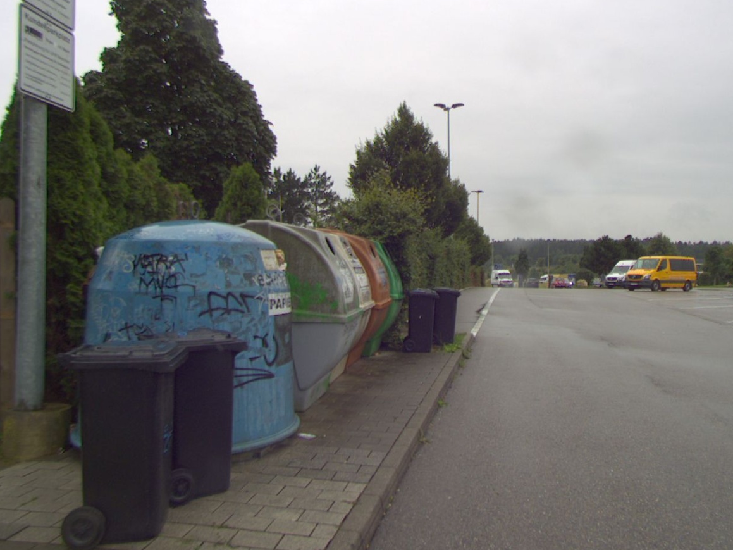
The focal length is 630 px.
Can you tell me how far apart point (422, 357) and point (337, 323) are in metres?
3.35

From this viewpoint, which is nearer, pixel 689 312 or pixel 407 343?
pixel 407 343

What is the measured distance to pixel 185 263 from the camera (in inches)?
167

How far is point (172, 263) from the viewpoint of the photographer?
4.22 m

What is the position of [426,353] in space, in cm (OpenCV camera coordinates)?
(90, 112, 932)

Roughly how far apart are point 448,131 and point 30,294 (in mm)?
33250

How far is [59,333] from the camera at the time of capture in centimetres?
542

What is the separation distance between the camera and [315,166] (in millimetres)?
64698

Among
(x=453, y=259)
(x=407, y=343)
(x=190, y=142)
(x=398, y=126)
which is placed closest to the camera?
(x=407, y=343)

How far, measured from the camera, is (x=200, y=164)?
12.2 metres

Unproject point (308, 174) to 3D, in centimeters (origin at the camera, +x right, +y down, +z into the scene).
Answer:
(-596, -995, 6459)

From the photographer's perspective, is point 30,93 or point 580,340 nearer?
point 30,93

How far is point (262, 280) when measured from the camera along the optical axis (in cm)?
451

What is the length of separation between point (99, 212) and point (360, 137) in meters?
16.2

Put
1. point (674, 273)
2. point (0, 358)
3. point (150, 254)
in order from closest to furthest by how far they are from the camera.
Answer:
point (150, 254) < point (0, 358) < point (674, 273)

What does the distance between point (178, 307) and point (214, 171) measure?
8147mm

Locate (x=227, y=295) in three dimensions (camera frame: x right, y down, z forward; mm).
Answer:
(-926, 130, 4274)

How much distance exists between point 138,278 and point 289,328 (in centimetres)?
113

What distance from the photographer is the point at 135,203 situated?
617cm

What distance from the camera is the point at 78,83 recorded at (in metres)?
5.35

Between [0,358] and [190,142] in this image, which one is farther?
[190,142]

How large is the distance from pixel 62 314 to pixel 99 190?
1058mm

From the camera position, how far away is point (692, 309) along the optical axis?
1969 cm
